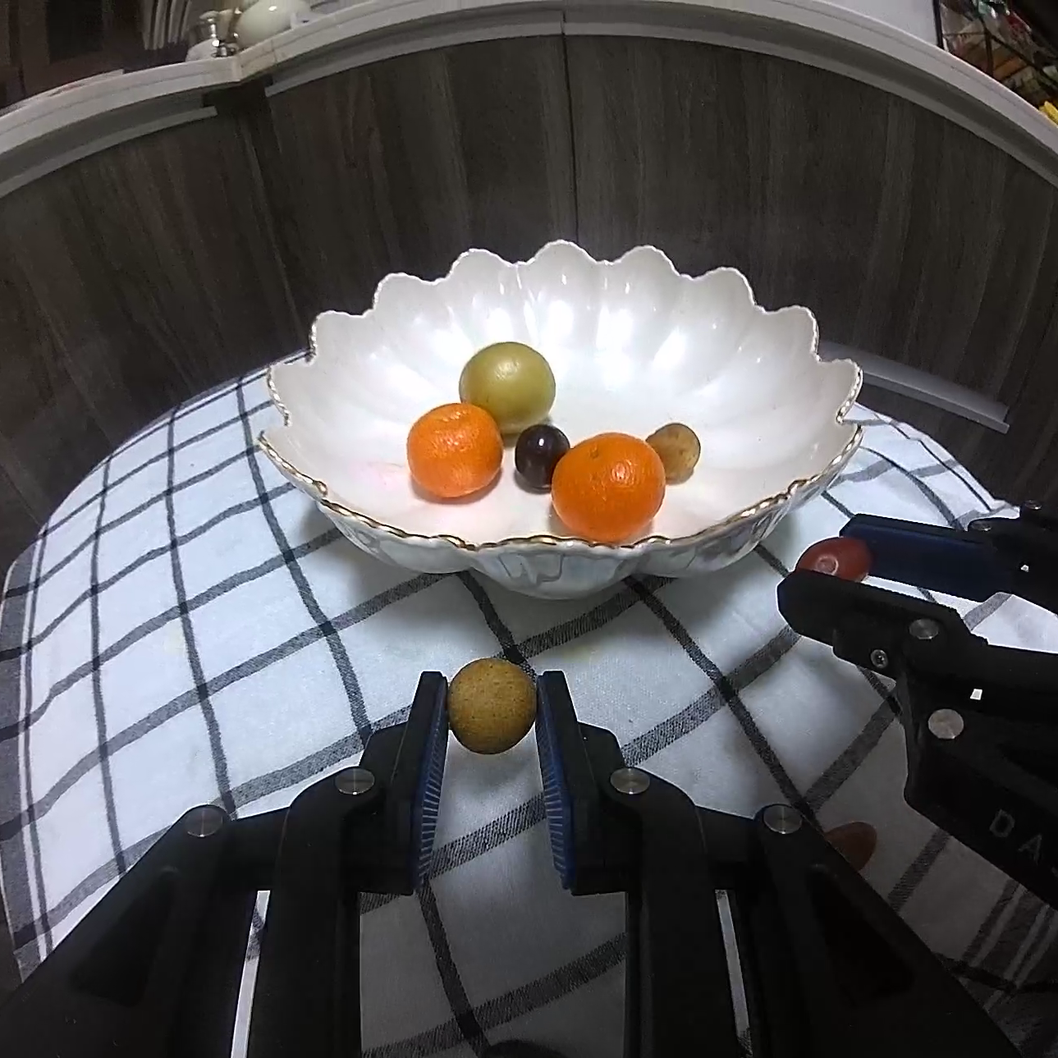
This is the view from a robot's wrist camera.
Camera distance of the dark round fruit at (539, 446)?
Approximately 0.220 metres.

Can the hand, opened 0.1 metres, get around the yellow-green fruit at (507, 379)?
Yes.

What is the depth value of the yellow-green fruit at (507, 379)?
Somewhere near 0.230 metres.

